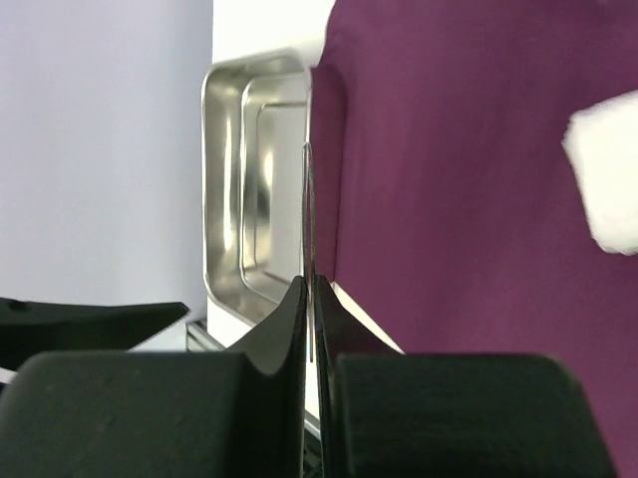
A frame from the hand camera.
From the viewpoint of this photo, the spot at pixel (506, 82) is 219 mm away.
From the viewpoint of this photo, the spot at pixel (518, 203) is 224 mm away.
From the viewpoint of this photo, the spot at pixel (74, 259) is 431 mm away.
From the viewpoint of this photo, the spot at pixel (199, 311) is 560 mm away.
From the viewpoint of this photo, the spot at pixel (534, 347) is 228 mm away.
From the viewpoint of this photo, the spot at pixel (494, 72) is 223 mm away.
